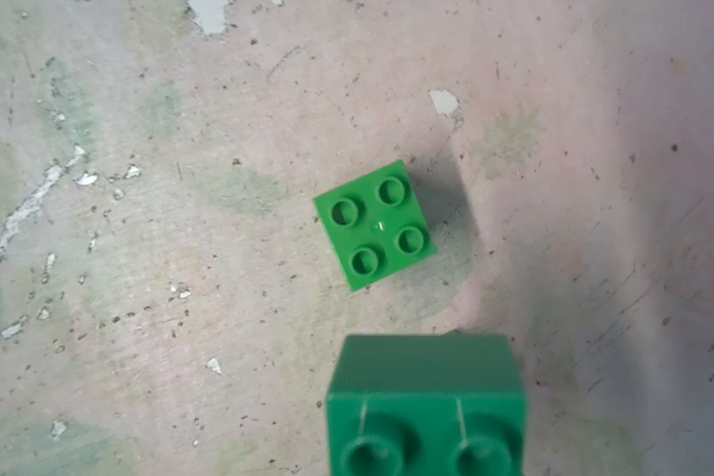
(1) How wide does the green lego brick at 369,212 measure?
Solution: 3.0 cm
(2) Checking: how far is the green lego brick at 369,212 from my camera right now?
Solution: 14.3 cm
